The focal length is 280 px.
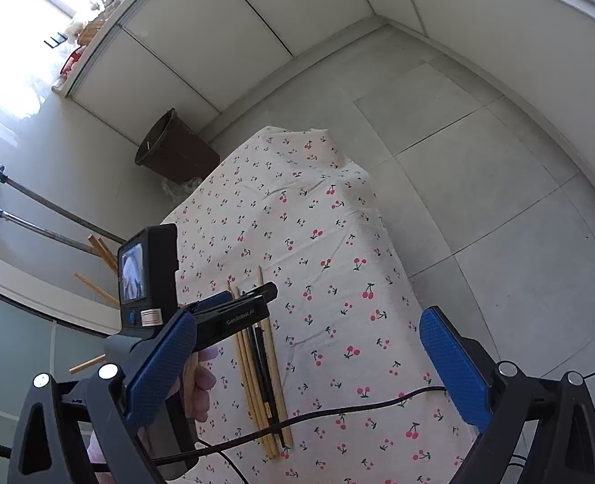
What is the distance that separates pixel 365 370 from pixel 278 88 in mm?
1191

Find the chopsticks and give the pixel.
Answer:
(264, 370)

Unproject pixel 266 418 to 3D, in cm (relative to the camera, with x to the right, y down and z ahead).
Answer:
(-3.9, 21.4, 28.7)

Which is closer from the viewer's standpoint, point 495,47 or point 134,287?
point 134,287

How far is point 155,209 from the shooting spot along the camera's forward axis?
109.9 centimetres

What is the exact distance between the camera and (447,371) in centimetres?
8.0

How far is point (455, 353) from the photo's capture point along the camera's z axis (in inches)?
3.01

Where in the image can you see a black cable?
(360, 407)

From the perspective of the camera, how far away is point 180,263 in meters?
0.501

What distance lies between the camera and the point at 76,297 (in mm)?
533

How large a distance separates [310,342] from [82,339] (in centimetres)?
60.0

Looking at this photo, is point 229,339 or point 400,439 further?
point 229,339

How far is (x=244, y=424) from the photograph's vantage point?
0.304m

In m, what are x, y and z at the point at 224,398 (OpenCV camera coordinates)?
(-0.103, 0.219, 0.337)

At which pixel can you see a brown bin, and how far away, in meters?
(178, 149), 0.945 meters

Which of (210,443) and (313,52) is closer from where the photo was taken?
(210,443)

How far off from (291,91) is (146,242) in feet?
3.522

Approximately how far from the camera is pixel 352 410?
244 millimetres

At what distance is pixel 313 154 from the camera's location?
1.546 feet

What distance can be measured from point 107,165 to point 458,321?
1282 mm
